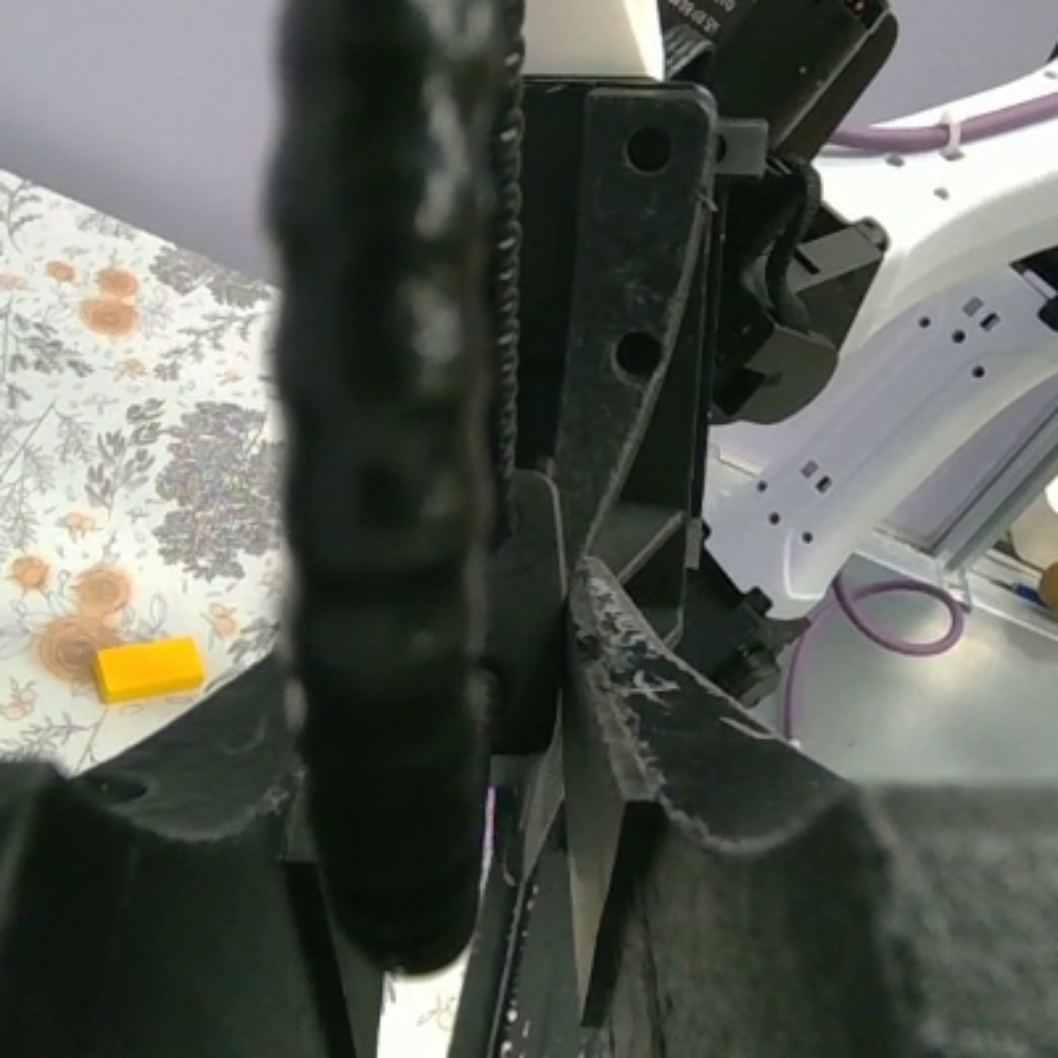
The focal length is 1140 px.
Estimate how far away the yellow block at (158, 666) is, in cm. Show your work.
Actual span ~ 5.3 cm
Edges: (95, 677), (202, 660)
Span in the image = sqrt((202 - 95)**2 + (677 - 660)**2) = 108 px
Distance from the camera = focal length * actual span / span in the image = 1140 * 5.3 / 108 = 55.9 cm
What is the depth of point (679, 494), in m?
0.211
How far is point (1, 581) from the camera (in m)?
0.594
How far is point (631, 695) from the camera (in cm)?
9.6
